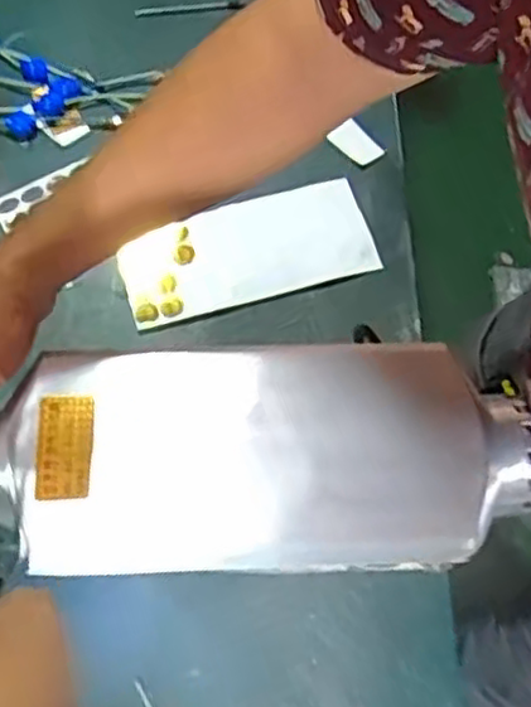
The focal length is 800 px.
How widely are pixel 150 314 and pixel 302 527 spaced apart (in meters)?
0.299

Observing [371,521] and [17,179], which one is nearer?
[371,521]

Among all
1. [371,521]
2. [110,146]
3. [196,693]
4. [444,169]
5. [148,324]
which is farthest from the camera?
[444,169]

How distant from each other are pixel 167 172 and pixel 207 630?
1.275 ft

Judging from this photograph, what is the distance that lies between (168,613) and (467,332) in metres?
1.126

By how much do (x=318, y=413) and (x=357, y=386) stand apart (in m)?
0.033

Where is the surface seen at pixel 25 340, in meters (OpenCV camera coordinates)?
(-0.151, -0.008, 0.495)

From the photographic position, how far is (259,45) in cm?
41.9

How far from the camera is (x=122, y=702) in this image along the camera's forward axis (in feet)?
2.083

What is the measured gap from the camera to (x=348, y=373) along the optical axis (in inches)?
20.78

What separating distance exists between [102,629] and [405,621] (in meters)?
0.240

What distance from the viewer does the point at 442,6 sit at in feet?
1.109

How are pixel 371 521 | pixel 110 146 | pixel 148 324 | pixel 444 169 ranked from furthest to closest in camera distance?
pixel 444 169
pixel 148 324
pixel 371 521
pixel 110 146

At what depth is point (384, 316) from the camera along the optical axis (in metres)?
0.770

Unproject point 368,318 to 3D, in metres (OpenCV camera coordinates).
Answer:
(0.098, -0.036, 0.770)

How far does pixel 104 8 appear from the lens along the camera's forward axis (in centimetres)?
88.0

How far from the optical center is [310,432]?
513 mm

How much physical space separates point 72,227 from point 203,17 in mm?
538

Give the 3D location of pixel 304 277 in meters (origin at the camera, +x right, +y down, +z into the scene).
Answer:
(0.037, -0.075, 0.774)

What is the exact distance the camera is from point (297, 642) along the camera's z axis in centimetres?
67.2

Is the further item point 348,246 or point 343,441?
point 348,246

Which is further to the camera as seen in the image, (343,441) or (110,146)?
(343,441)

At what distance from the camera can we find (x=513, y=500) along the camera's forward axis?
0.568 metres
